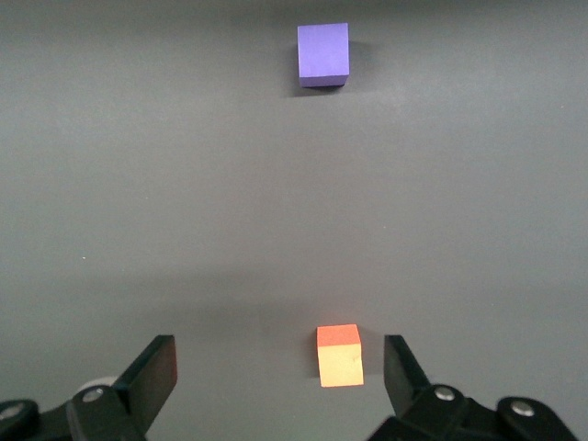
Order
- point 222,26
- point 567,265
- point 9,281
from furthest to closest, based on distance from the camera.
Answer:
point 9,281
point 567,265
point 222,26

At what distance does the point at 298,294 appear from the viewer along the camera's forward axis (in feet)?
1.78

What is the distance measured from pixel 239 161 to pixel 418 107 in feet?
0.86

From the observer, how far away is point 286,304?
0.55m

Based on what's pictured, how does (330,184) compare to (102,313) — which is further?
(102,313)

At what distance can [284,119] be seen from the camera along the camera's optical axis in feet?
1.65

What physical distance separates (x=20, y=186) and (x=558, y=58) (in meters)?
0.79

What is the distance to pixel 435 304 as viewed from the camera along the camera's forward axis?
53.5 centimetres

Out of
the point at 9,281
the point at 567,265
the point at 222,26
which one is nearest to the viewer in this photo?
the point at 222,26

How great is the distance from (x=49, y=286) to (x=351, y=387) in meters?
0.51

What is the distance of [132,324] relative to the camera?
1.859ft

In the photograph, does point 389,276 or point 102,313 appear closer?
point 389,276

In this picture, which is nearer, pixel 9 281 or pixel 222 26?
pixel 222 26

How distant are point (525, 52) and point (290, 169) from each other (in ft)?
1.15

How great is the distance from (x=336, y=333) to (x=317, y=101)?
33.7 cm

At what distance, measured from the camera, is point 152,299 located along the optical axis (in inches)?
21.94

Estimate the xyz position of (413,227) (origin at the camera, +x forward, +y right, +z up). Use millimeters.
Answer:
(518, 171, -8)

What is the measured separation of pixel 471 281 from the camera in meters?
0.53

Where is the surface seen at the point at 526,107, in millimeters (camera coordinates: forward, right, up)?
(482, 316, 157)

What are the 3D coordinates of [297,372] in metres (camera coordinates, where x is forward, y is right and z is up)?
(0.566, 0.001, -0.240)

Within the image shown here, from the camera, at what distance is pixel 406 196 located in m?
0.51

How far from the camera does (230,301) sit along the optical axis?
1.809ft

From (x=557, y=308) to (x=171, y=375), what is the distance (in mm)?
586
